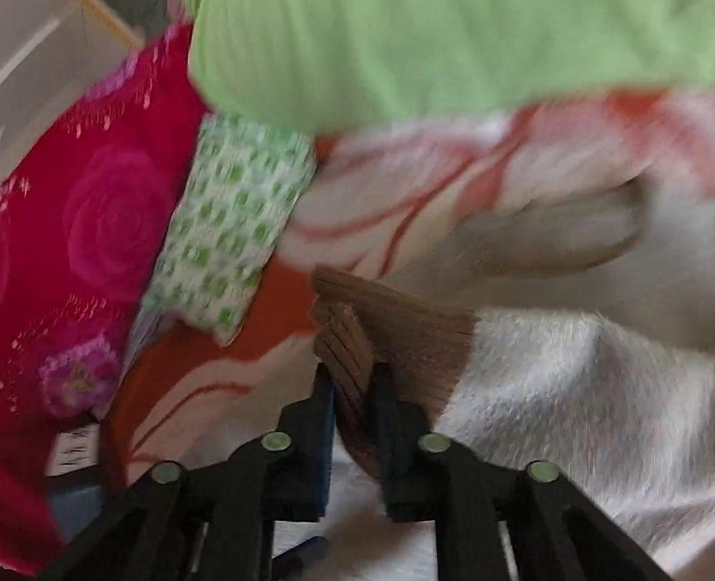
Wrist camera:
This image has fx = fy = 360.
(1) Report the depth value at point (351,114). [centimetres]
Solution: approximately 43.3 cm
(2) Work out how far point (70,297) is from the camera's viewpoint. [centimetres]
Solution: approximately 42.9 cm
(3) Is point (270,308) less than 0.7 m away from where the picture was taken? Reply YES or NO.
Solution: YES
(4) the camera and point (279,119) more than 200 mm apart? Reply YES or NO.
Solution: YES
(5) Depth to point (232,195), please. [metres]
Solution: approximately 0.519 m
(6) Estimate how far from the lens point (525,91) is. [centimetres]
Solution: approximately 27.3 cm
